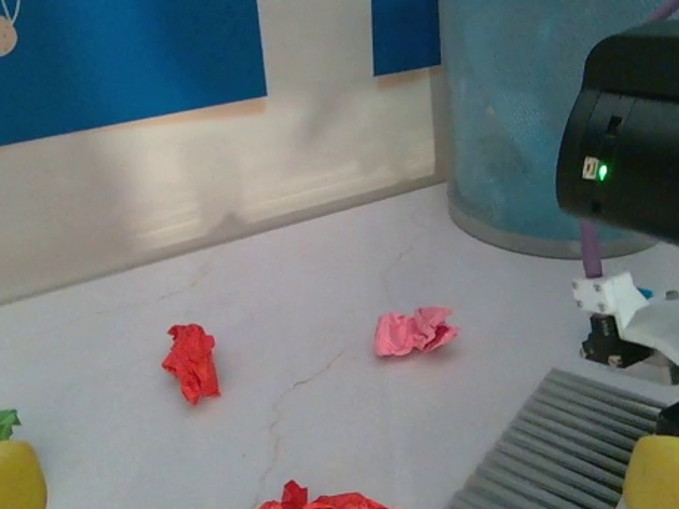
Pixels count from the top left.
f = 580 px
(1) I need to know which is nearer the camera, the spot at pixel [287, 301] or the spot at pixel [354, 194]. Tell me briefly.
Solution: Going with the spot at pixel [287, 301].
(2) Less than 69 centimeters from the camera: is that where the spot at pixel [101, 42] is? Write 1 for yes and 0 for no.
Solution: 1
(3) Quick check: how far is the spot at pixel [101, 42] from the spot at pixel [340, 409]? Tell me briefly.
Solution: Roughly 36.9 centimeters in a straight line.
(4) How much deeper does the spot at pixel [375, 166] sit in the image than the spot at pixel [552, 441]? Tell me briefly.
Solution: By about 34.5 centimeters.
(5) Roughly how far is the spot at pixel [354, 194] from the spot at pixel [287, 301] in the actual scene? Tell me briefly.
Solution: 23.3 centimeters
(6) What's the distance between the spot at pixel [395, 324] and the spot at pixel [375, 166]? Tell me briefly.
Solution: Roughly 30.9 centimeters in a straight line.
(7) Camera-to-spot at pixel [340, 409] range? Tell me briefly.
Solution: 36.6 centimeters, roughly.
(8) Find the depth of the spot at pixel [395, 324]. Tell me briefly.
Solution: Maybe 40.8 centimeters.
